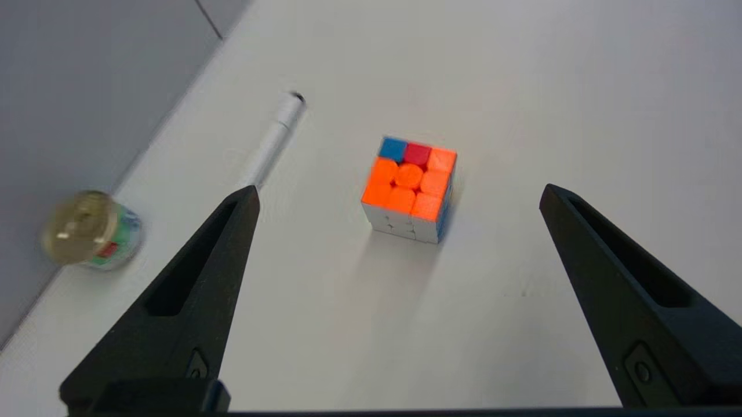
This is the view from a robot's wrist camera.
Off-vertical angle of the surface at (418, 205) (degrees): 89
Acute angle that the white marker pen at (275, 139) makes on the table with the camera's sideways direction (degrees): 66
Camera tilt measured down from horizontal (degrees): 65
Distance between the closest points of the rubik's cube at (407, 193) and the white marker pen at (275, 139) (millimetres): 113
